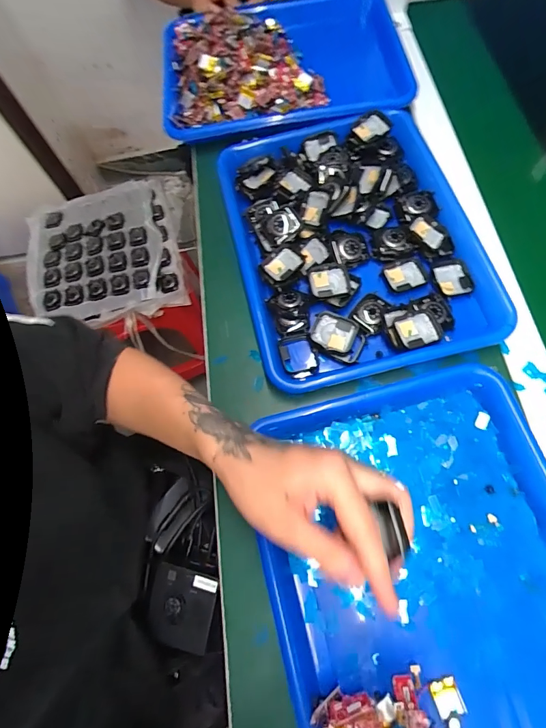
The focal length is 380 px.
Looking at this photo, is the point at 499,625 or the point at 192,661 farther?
the point at 192,661

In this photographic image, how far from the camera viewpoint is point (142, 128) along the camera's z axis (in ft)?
4.26

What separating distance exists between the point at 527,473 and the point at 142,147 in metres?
1.49

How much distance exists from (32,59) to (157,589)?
5.013 feet

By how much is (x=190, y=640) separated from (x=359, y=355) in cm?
33.8

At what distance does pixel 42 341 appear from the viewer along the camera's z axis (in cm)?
35.7

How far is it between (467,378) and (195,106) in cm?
48.7

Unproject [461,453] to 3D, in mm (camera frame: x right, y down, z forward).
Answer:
(171, 81, 347)

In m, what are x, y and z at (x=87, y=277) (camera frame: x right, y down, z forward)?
(-0.384, -0.178, 0.790)

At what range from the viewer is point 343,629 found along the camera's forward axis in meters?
0.31

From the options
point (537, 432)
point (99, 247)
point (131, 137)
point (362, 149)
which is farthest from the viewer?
point (131, 137)

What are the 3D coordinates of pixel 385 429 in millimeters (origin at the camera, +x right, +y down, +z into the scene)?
(106, 62, 362)

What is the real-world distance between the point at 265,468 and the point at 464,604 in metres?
0.21

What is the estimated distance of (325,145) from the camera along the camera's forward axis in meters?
0.47

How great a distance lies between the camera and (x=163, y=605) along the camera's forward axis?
40.4 centimetres

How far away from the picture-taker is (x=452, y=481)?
33.8 centimetres

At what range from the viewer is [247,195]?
463mm

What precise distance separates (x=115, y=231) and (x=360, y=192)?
600mm

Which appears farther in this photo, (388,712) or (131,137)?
(131,137)

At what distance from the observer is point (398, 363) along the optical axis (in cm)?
36.5

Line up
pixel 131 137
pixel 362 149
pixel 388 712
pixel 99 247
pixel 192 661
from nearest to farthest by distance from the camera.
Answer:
1. pixel 388 712
2. pixel 192 661
3. pixel 362 149
4. pixel 99 247
5. pixel 131 137

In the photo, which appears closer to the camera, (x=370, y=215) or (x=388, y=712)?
(x=388, y=712)

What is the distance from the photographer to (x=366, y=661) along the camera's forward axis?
30.1 cm
